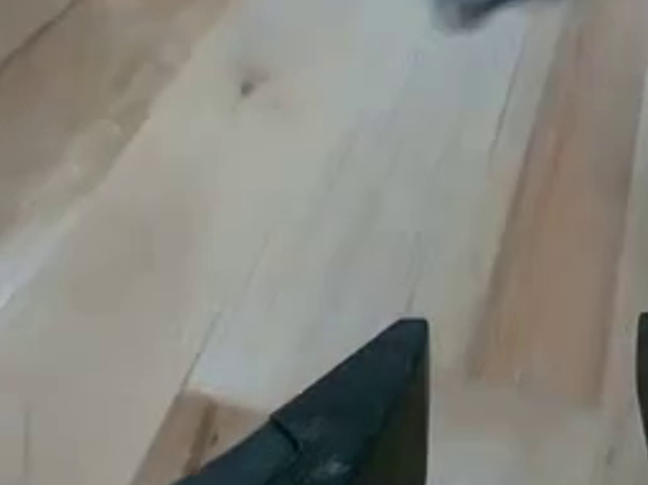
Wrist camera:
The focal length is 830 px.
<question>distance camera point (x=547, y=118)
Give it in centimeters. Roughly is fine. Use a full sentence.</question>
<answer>Point (x=547, y=118) has a depth from the camera of 23 centimeters.</answer>
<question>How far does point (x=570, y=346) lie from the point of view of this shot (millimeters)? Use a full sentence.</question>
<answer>From the lens, point (x=570, y=346) is about 186 millimeters away.</answer>
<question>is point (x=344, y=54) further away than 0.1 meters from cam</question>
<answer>yes</answer>
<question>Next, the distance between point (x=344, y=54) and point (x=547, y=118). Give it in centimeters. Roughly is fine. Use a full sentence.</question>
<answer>The straight-line distance between point (x=344, y=54) and point (x=547, y=118) is 7 centimeters.</answer>
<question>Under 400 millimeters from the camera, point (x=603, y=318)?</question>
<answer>yes</answer>
